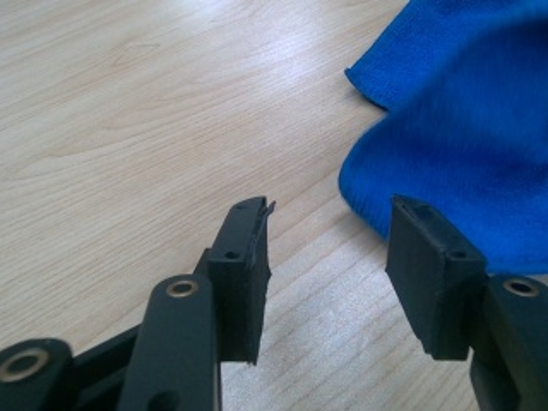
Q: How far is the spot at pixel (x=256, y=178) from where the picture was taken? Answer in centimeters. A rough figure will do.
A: Depth: 17 cm.
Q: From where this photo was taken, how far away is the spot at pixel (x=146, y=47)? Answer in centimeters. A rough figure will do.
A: Depth: 24 cm.
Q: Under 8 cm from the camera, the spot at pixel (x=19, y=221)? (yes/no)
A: No.
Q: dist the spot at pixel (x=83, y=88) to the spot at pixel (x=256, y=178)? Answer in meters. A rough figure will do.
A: I get 0.13 m.
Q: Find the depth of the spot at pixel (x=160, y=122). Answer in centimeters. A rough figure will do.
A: It's 20 cm away.
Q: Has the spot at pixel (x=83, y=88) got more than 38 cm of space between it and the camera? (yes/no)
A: No.
